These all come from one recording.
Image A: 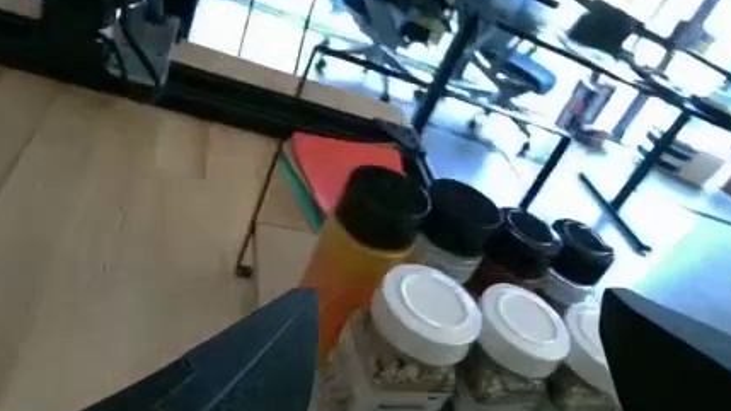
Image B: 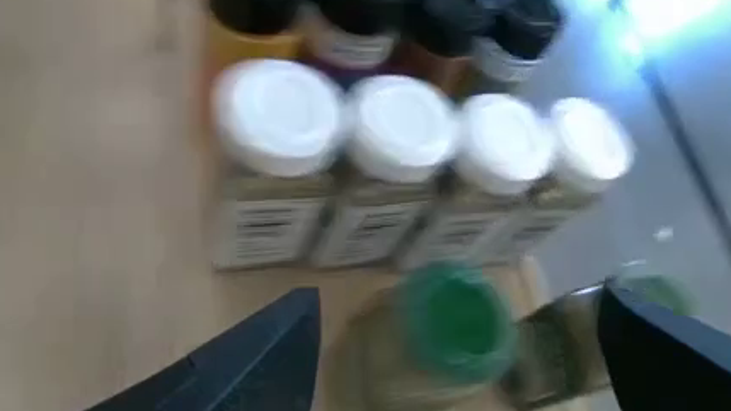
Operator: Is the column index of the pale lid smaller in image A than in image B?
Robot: no
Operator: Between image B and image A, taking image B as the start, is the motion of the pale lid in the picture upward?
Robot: no
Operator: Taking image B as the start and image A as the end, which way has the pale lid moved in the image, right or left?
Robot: right
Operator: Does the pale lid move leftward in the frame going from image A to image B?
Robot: yes
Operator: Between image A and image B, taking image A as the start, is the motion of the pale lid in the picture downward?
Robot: no
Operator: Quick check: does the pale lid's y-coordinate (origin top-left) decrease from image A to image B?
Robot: yes
